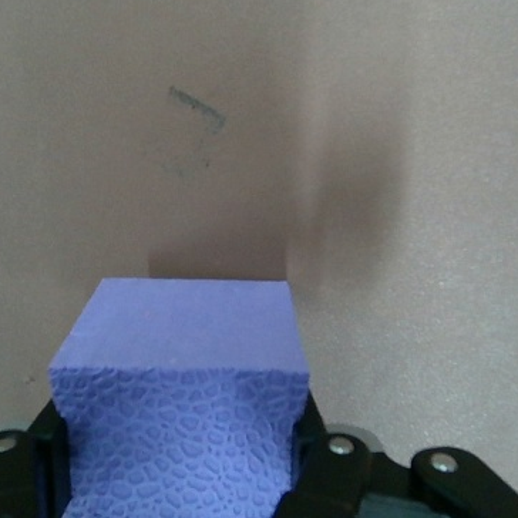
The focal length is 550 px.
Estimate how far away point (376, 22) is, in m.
0.155
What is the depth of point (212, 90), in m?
0.167
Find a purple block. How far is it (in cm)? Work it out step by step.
Location: (181, 377)
Endpoints: (59, 410), (302, 410)
Apparent size = 302 − 59 = 243 px
True size ≈ 5.6 cm
Distance from the camera = focal length × true size / apparent size = 550 × 5.6 / 243 = 12.7 cm
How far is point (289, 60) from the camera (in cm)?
16.1
